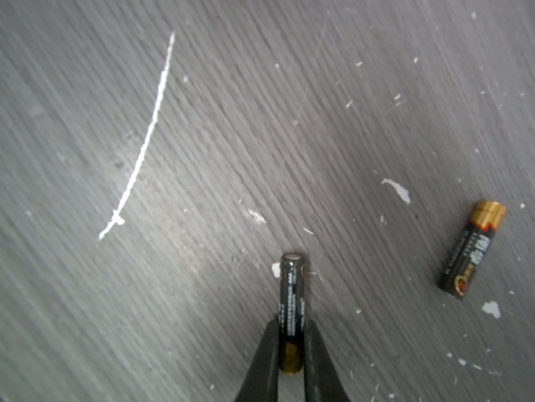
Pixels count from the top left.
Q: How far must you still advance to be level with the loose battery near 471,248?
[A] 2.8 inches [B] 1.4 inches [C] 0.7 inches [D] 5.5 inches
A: [C] 0.7 inches
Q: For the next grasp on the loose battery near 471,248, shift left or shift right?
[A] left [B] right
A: [B] right
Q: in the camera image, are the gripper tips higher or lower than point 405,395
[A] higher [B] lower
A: [A] higher
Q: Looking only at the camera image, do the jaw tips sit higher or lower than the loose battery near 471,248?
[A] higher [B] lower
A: [B] lower
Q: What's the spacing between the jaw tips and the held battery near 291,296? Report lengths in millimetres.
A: 15 millimetres
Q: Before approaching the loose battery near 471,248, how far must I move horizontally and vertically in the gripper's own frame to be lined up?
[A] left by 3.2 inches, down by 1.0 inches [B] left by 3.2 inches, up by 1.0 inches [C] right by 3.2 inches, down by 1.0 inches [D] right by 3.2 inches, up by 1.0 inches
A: [D] right by 3.2 inches, up by 1.0 inches
